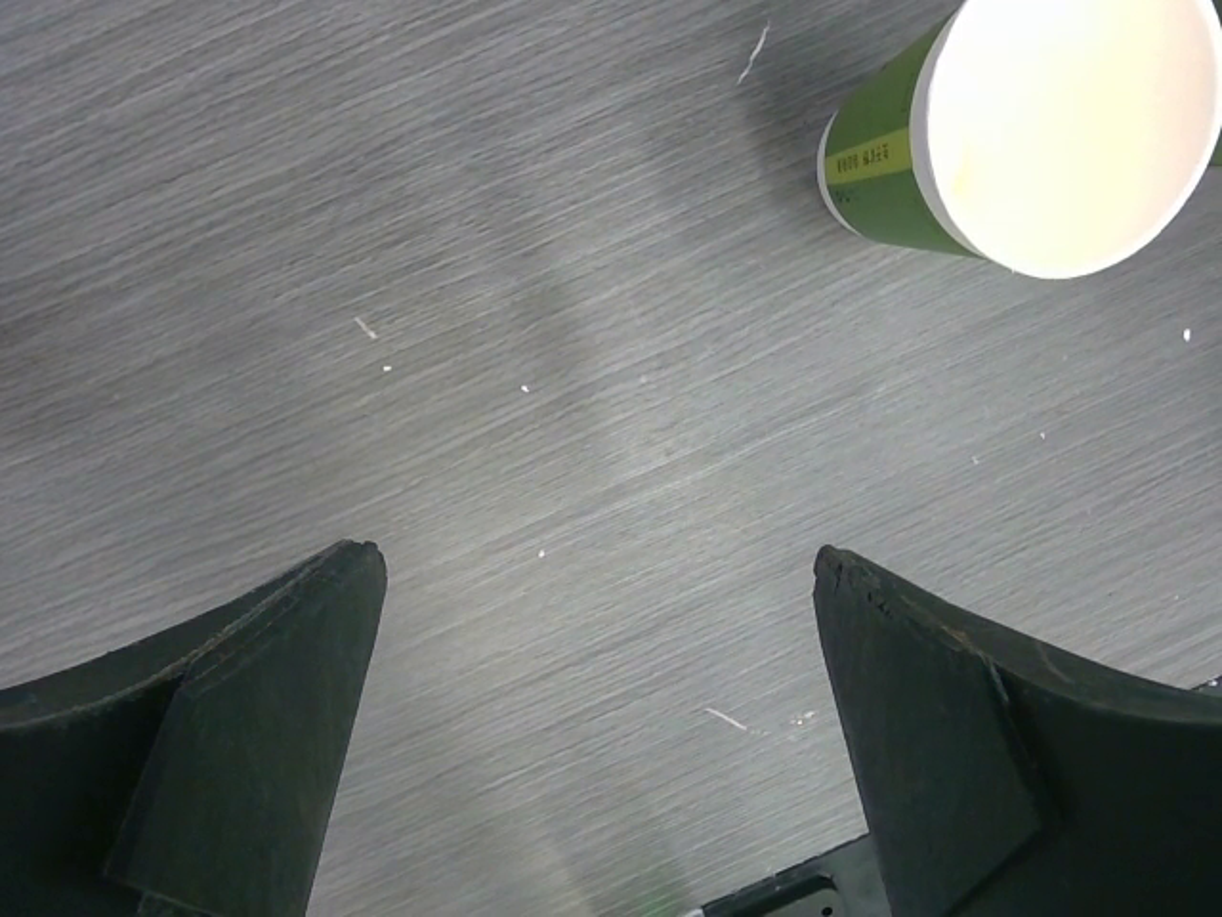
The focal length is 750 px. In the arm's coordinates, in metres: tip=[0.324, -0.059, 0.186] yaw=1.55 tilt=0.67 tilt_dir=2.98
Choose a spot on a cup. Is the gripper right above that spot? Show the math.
Cup: at (1037, 138)
Spot straight below the gripper: (554, 418)
Error right in the image ≈ 0.127 m
Error up in the image ≈ 0.093 m
Image right, in the arm's axes = (cos(yaw), sin(yaw)) = (cos(1.55), sin(1.55)) = (0.021, 1.000)
Image up, in the arm's axes = (-sin(yaw), cos(yaw)) = (-1.000, 0.021)
Move = error right × image right + error up × image up = 0.127 × (0.021, 1.000) + 0.093 × (-1.000, 0.021) = (-0.090, 0.129) m
Target = tip + move = (0.324, -0.059) + (-0.090, 0.129) = (0.234, 0.070) m
Length of the move = √((-0.090)² + 0.129²) = 0.157 m
Lined up (within 0.02 m)? 0.157 ≥ 0.02, so no
